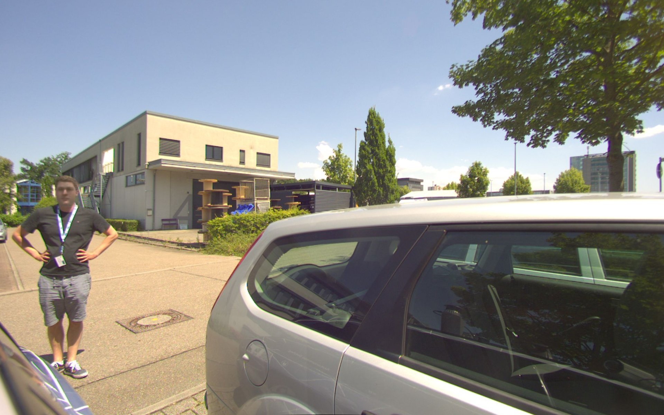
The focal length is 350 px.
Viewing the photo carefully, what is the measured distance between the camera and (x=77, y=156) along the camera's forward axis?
47971mm

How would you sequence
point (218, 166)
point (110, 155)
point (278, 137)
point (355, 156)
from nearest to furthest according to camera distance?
point (218, 166)
point (355, 156)
point (278, 137)
point (110, 155)

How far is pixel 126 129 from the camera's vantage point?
31.0 meters

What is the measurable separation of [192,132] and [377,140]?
15639mm

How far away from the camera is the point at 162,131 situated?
90.8ft

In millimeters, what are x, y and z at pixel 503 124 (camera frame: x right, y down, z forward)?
(5374, -2427, 10524)

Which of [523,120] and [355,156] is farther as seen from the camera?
[355,156]

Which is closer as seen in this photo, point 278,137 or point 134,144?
point 134,144

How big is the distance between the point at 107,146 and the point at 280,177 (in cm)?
1924

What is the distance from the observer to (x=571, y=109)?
25.4 feet

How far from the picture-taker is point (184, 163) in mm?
25830

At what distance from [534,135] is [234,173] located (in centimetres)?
2303

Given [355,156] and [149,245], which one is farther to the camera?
[355,156]

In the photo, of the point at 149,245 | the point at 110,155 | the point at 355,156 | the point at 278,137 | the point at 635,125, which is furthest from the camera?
the point at 110,155

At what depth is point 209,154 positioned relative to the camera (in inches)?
1209

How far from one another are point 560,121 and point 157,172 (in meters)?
26.8

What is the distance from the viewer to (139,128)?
28244mm

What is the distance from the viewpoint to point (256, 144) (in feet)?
111

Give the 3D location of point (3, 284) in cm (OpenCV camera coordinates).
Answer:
(-732, 171, 782)

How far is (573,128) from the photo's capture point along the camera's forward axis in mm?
9538

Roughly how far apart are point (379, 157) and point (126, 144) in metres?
22.5

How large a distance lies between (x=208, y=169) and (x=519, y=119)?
23287 millimetres

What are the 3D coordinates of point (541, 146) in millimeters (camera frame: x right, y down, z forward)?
(6661, -1816, 10697)
